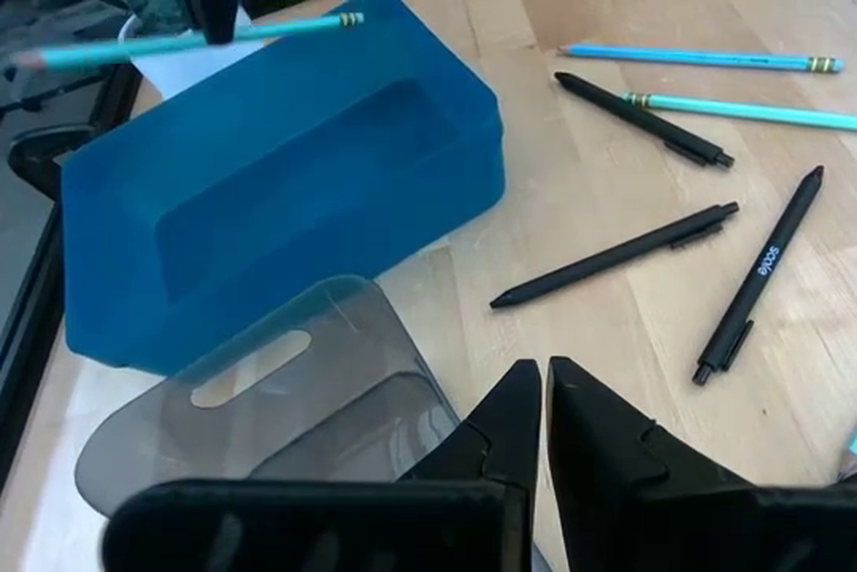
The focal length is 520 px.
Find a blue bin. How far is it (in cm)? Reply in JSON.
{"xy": [318, 161], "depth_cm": 38.6}
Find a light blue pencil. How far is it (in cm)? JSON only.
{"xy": [818, 64], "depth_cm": 31.9}
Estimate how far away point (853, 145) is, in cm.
28.9
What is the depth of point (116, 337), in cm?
26.6
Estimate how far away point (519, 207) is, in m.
0.321
